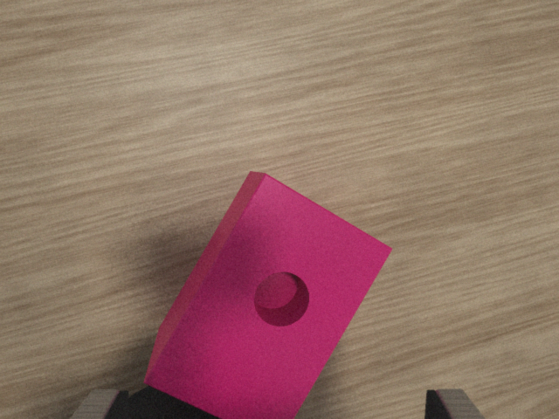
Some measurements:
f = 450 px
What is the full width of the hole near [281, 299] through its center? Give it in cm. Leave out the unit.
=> 2
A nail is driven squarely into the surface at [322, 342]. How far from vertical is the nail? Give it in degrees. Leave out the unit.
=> 0
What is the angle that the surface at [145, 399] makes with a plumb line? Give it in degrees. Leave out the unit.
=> 0
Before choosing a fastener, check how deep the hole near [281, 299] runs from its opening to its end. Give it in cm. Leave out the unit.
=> 2
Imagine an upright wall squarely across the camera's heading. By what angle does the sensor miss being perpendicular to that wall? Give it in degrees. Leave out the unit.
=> 11
